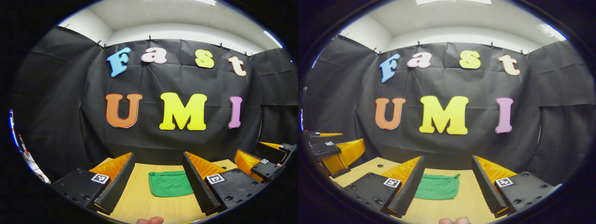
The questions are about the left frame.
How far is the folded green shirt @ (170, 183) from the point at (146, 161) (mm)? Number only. 300
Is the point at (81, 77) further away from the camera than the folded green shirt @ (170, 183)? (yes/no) yes
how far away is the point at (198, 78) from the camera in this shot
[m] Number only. 0.655
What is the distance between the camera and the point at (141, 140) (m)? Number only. 0.680
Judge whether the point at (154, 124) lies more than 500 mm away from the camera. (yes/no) yes
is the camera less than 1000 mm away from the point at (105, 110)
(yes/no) yes
